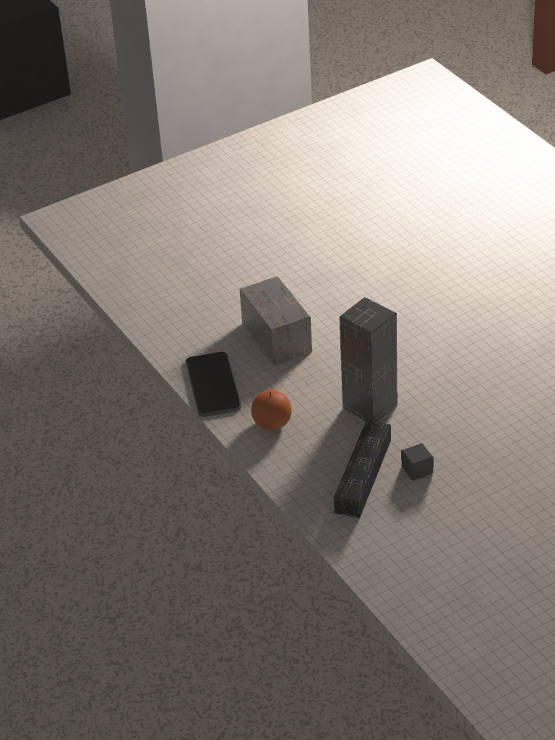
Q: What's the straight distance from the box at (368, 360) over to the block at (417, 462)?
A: 0.18 m
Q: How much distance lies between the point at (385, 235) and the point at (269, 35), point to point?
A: 0.96 m
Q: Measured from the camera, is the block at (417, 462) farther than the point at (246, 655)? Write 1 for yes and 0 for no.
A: 0
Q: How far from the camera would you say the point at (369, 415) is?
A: 3.02 m
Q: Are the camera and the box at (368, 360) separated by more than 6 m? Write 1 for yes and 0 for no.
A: 0
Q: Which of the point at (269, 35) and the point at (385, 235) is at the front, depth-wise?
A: the point at (385, 235)
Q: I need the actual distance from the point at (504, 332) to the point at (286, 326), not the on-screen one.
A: 0.39 m
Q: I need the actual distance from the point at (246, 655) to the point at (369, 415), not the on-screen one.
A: 0.69 m
